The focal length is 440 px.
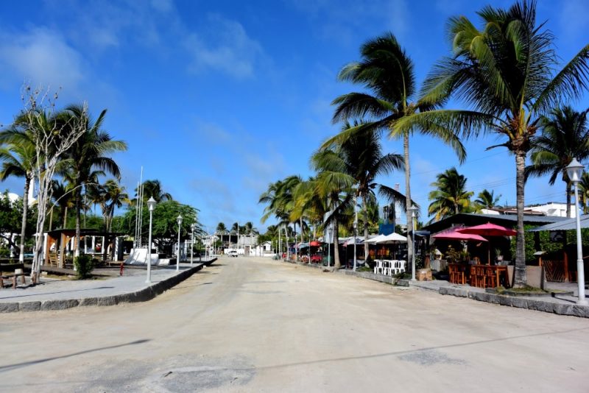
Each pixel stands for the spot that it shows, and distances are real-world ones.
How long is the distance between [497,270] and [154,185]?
56156mm

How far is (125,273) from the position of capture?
24141mm

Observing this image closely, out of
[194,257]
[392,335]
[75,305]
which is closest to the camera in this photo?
[392,335]

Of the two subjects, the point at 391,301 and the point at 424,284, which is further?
the point at 424,284

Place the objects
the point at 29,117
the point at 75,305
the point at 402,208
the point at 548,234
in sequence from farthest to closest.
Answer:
1. the point at 402,208
2. the point at 548,234
3. the point at 29,117
4. the point at 75,305

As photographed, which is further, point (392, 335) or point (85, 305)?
point (85, 305)

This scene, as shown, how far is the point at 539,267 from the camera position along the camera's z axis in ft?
43.5

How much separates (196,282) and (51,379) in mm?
17045

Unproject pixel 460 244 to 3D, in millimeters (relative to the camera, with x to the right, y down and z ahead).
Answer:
(10913, 3170, 28984)

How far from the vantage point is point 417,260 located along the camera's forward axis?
81.7ft

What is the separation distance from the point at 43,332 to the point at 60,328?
422mm

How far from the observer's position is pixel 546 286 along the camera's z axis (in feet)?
46.2

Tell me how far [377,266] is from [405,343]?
1892 centimetres

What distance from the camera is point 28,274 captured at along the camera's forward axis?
18.3m

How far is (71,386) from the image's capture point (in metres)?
4.84

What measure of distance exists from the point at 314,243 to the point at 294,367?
44.3m

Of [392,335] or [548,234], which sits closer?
[392,335]

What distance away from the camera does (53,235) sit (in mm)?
24031

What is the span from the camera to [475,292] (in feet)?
46.2

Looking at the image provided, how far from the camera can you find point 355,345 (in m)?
7.00

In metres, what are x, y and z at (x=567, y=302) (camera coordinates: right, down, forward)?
(6.80, 2.65, 11.00)

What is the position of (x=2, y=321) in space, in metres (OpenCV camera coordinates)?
(-6.25, 2.67, 9.45)

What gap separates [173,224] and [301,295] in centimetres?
2653
